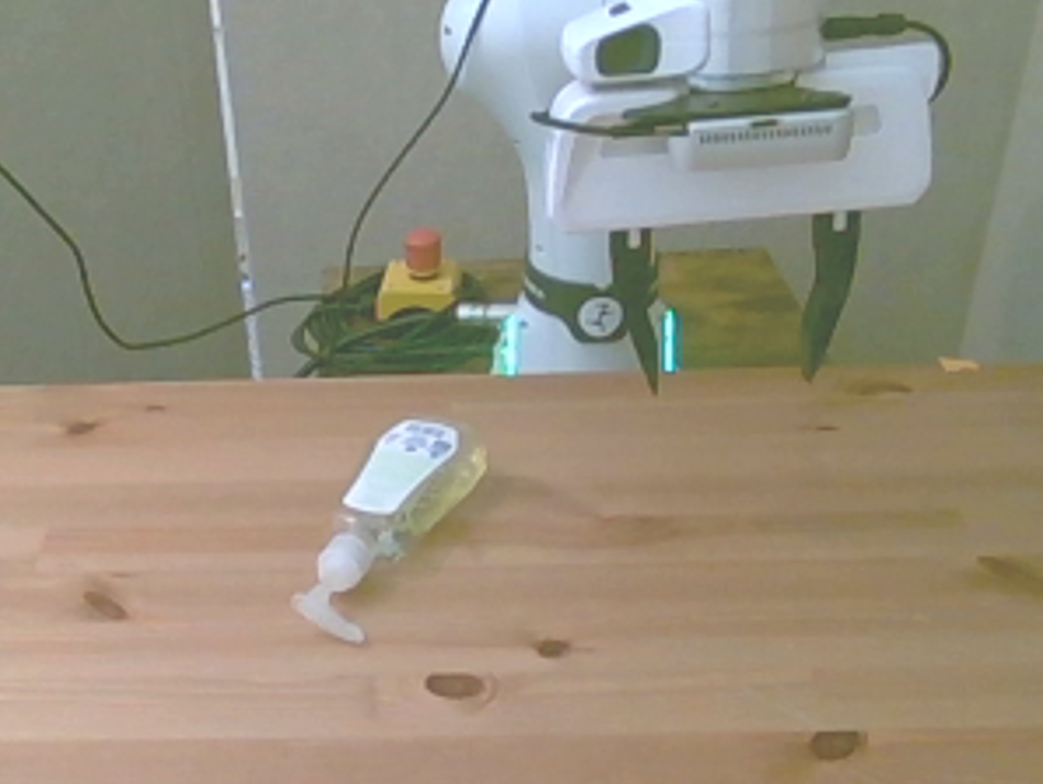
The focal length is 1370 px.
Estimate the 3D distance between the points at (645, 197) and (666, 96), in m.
0.055
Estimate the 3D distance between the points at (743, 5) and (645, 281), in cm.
15.4
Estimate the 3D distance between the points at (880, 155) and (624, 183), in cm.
12.9
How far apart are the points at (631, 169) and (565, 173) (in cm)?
3.4
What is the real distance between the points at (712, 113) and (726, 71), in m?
0.027
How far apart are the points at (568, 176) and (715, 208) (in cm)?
7.9
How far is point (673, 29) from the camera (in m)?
0.655
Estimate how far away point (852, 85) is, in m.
0.681
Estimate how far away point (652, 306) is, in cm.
74.6
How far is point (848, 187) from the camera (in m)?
0.705
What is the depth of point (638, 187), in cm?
70.8
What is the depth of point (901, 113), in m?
0.687
